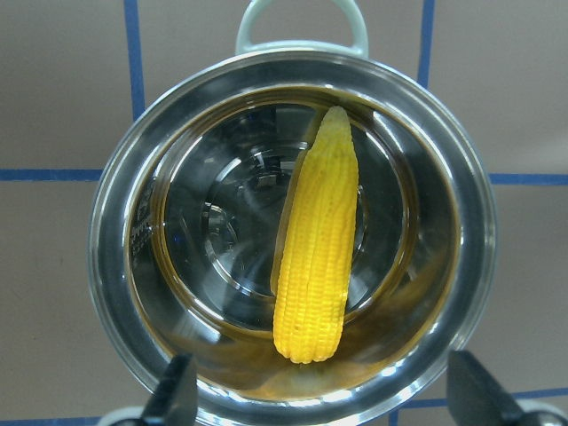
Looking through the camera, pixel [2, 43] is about 314 mm away.
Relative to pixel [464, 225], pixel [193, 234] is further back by 68 mm.
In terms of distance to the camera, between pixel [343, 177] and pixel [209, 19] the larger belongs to pixel [209, 19].
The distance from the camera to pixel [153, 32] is 322 mm.
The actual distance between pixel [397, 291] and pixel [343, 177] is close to 108 mm.
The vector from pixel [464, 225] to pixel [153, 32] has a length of 271 mm.
